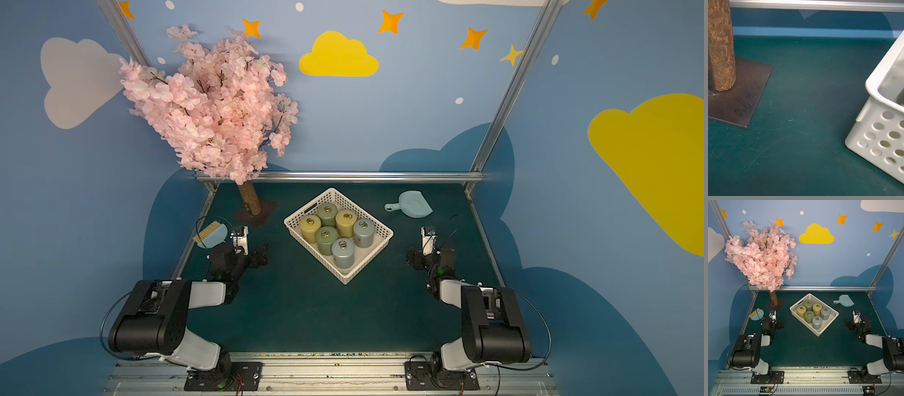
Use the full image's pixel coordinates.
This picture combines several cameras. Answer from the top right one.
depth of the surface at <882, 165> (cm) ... 19.7
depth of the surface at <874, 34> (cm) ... 46.7
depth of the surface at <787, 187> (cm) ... 15.9
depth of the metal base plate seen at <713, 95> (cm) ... 21.3
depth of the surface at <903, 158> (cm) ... 17.9
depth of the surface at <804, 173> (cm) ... 17.5
